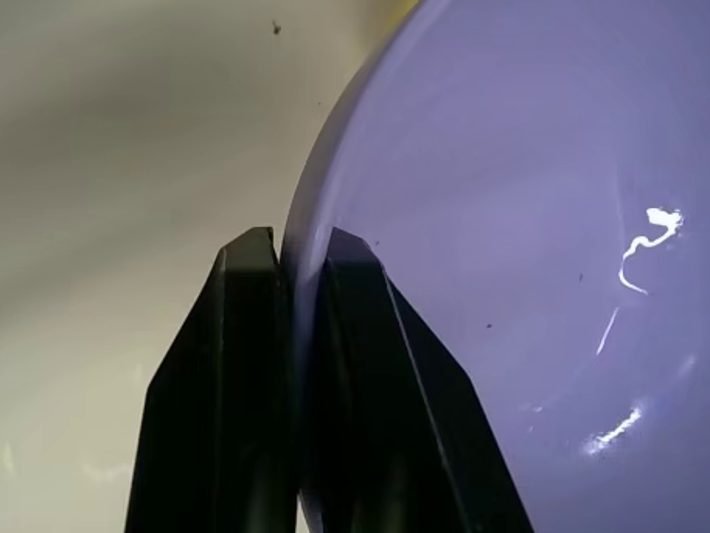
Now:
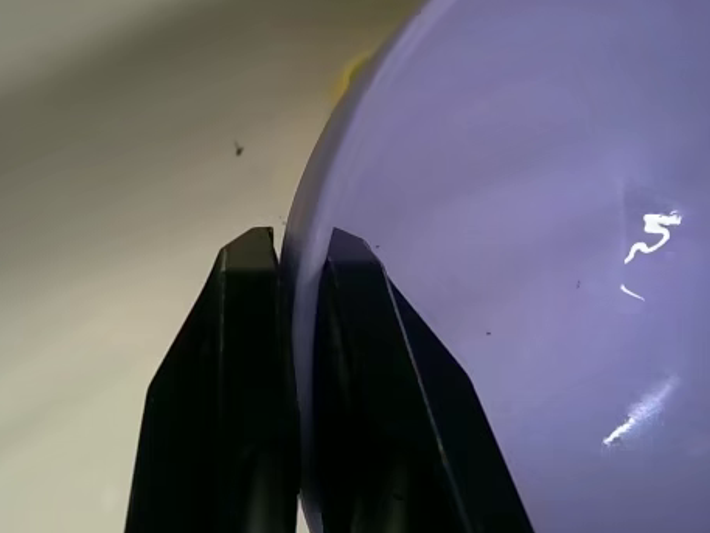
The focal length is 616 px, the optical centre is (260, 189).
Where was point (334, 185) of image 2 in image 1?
moved
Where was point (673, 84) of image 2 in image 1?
out of view
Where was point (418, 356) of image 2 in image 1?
on the gripper
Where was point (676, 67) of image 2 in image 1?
out of view
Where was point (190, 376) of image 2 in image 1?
on the gripper
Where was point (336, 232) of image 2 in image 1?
on the gripper
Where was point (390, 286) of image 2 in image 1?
on the gripper
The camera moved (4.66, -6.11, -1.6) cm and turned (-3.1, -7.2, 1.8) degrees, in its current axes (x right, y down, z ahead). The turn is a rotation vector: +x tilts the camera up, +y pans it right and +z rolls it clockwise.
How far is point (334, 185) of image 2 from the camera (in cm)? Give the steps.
In image 1: it moved, so can't triangulate
Estimated depth: about 7.5 cm
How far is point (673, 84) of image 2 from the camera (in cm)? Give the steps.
In image 1: out of view, so can't triangulate
Estimated depth: about 12.9 cm
